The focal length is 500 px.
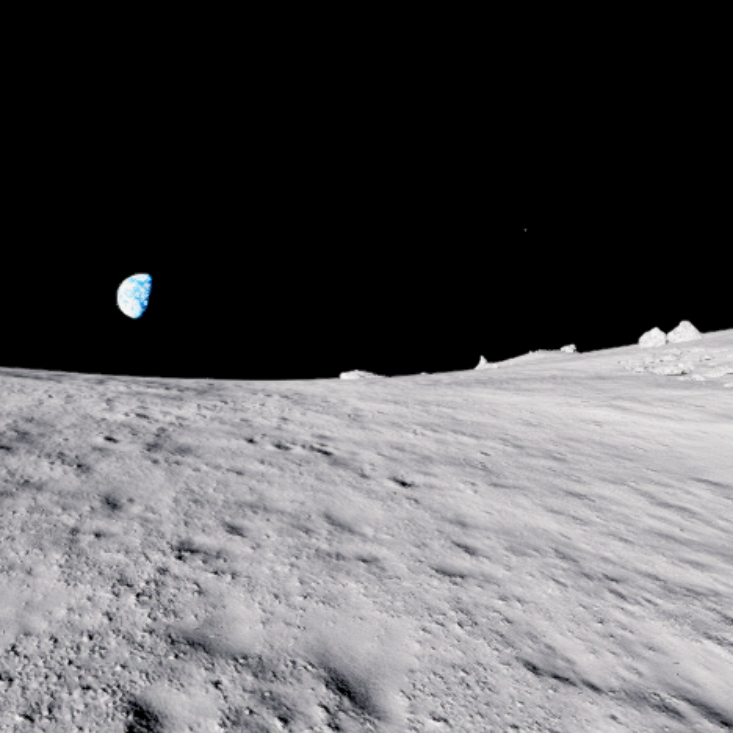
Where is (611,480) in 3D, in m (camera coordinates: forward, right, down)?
(13.37, 6.58, 3.14)

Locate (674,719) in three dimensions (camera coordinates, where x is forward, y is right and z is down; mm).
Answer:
(5103, 3295, 3807)

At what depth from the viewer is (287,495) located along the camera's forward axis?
1028 centimetres

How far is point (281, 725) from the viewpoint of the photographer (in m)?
4.32

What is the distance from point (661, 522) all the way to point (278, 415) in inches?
517

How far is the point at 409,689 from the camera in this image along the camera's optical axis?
4996mm

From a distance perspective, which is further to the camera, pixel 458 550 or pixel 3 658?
pixel 458 550

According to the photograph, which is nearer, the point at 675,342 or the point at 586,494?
the point at 586,494

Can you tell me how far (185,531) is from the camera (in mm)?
7992

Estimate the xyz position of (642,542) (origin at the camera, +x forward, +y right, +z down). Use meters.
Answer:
(9.65, 5.42, 3.51)

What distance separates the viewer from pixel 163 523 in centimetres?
819

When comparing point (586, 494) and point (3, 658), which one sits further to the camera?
point (586, 494)

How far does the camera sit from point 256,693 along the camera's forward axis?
184 inches

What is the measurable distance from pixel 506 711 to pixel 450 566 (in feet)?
9.96

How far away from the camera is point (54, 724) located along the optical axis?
3980mm

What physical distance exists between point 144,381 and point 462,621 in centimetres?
2978

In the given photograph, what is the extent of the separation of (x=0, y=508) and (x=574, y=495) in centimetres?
1182

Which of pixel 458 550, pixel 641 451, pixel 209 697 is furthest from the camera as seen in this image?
pixel 641 451

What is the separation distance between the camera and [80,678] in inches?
178

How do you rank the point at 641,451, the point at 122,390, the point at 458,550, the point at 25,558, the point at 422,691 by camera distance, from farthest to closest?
the point at 122,390, the point at 641,451, the point at 458,550, the point at 25,558, the point at 422,691

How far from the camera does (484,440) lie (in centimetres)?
1690

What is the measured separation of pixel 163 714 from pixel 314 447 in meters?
10.4

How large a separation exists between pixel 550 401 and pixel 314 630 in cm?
2133
